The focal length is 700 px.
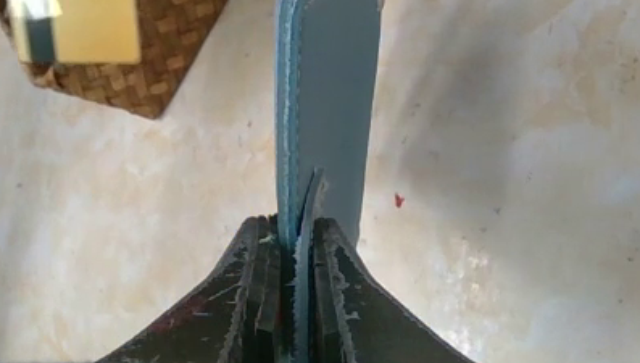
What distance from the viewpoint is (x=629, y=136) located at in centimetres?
23.8

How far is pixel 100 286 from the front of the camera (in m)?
0.445

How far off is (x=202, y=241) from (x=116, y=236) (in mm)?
88

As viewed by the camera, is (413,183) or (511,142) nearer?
(511,142)

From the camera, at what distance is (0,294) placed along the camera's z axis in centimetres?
53.9

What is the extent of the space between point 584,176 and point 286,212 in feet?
0.500

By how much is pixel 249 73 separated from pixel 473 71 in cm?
14.1

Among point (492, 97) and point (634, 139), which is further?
point (492, 97)

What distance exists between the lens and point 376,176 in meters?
0.309

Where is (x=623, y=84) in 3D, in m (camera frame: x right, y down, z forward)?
(0.106, -0.034, 0.241)

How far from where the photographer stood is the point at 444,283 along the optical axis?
278 mm

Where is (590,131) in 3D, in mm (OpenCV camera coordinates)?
(96, -18, 247)

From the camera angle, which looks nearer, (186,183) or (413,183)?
(413,183)

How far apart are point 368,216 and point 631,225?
111 mm

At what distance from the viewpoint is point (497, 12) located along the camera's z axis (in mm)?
281

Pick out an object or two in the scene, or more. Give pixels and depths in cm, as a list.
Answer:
- holder [336,73]: 15.2 cm

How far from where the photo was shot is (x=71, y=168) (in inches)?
19.62

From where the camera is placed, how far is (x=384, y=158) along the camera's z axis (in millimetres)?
307
